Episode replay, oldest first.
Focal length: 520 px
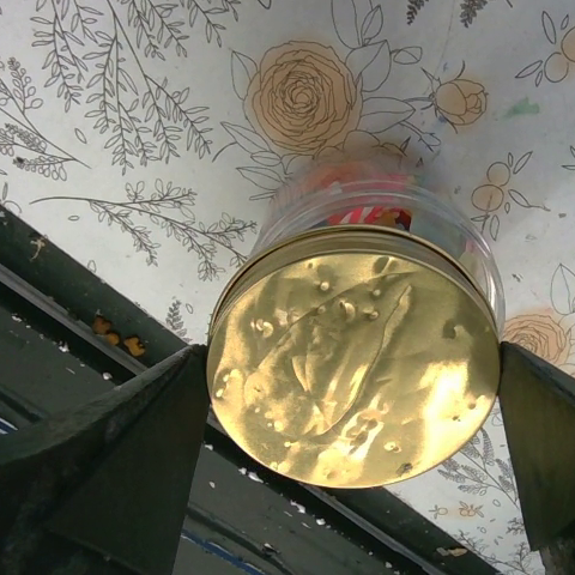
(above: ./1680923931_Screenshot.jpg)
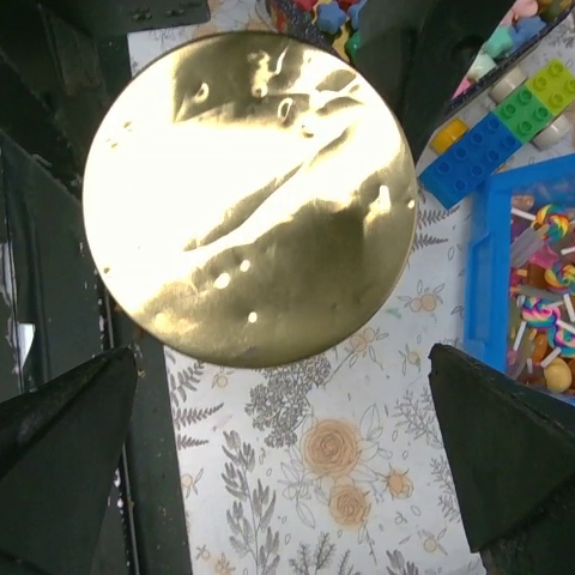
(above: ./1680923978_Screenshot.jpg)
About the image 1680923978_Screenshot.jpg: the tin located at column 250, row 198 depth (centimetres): 12.6
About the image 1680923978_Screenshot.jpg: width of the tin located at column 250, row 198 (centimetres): 8.1
